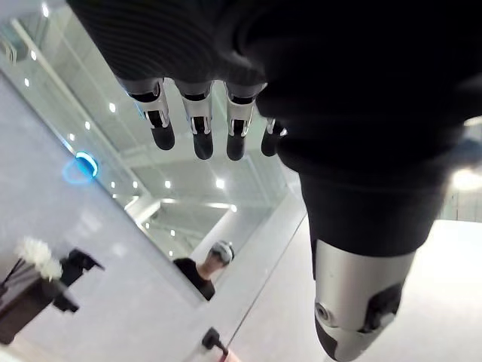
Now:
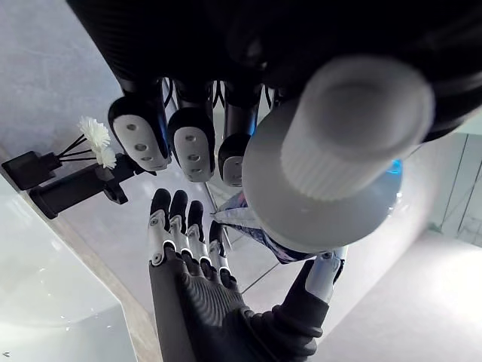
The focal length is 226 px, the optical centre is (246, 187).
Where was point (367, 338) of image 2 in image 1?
hidden
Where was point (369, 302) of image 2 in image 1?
hidden
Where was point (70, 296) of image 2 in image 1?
out of view
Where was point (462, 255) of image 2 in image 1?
hidden
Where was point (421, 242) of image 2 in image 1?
hidden
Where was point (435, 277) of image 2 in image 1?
hidden
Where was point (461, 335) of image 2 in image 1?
[443, 296]
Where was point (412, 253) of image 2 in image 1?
hidden
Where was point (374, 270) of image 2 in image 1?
hidden
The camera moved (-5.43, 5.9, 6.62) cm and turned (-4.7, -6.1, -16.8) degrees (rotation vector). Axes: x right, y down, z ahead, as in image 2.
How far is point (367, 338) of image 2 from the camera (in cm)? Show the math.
In image 1: hidden, so can't triangulate
Depth by eye ≈ 97.3 cm
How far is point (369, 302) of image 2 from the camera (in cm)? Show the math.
In image 1: hidden, so can't triangulate
Depth by eye ≈ 108.5 cm
